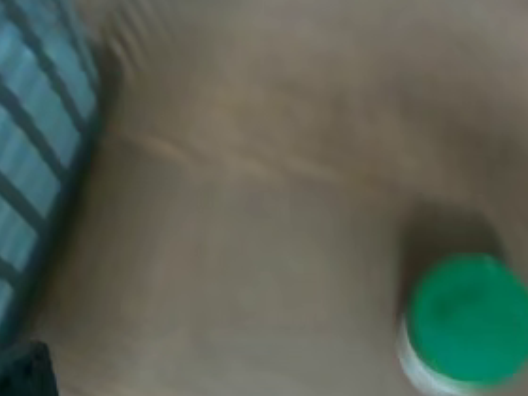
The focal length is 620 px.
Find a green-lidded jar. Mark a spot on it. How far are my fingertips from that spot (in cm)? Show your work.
Where the fingertips would meet: at (300, 387), depth ~ 9.5 cm
Green-lidded jar: at (466, 332), depth ~ 31.4 cm
Forward = object depth - fingertip depth = 31.4 - 9.5 = 21.9 cm
Right of the fingertips ~ 8.3 cm
Down from the fingertips ~ 4.9 cm
Straight-line distance = sqrt(forward**2 + right**2 + down**2) = sqrt(21.9**2 + 8.3**2 + 4.9**2) = 23.9 cm
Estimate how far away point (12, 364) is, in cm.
8.5
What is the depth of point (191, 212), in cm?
43.5
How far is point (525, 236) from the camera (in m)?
0.419
